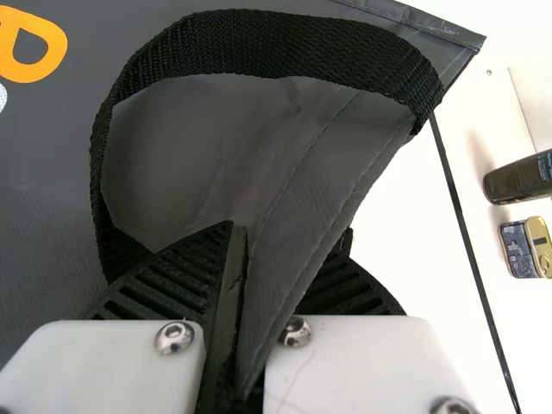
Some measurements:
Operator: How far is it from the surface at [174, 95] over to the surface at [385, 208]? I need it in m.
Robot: 0.352m.
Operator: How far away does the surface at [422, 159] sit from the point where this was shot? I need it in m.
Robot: 0.528m.
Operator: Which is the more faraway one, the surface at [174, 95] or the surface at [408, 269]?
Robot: The surface at [408, 269].
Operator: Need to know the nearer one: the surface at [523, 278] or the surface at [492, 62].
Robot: The surface at [523, 278].
